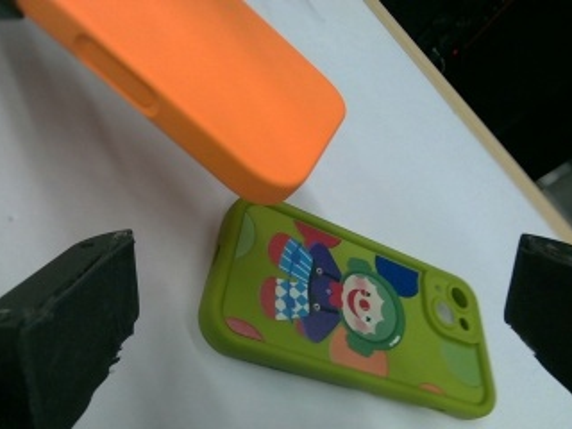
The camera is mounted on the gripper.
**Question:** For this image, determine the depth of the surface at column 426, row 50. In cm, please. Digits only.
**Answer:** 149.2

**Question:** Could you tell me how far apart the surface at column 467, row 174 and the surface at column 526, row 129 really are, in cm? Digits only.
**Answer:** 116.9

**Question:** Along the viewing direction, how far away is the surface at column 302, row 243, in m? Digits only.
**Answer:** 0.184

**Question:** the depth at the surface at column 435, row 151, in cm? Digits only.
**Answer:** 31.8

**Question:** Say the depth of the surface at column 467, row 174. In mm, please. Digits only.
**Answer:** 323

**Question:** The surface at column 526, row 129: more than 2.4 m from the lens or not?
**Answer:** No.

